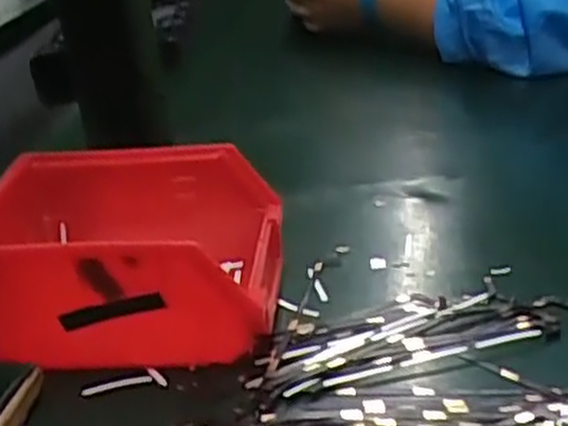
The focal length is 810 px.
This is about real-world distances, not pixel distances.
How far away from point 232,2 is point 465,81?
0.445 metres

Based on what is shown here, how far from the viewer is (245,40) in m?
1.040

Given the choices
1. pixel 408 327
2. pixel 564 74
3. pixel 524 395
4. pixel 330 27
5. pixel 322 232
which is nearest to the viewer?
pixel 524 395

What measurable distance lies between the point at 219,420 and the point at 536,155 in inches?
15.13

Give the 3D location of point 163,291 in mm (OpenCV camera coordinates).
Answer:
(-53, 35, 354)

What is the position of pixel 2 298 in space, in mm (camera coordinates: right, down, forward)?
(-127, 38, 363)

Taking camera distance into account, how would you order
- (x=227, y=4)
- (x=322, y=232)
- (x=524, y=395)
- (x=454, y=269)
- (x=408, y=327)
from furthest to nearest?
(x=227, y=4), (x=322, y=232), (x=454, y=269), (x=408, y=327), (x=524, y=395)

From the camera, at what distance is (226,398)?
1.164 ft

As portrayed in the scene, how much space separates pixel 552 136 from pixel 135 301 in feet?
1.320

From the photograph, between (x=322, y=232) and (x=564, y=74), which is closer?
(x=322, y=232)

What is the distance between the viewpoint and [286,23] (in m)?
0.957

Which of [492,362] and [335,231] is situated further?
[335,231]

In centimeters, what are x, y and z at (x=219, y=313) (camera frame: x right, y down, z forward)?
(-2.8, 4.4, 35.3)

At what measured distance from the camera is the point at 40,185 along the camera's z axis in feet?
1.460

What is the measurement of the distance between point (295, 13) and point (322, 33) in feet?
0.185

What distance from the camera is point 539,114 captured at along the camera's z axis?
653mm

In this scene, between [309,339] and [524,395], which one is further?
[309,339]

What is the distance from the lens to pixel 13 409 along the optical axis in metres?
0.345

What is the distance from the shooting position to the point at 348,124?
0.717m

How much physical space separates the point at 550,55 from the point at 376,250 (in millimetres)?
346

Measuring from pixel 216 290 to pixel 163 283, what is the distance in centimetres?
2.4

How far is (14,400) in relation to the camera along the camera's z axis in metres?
0.348

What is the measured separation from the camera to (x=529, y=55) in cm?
70.7
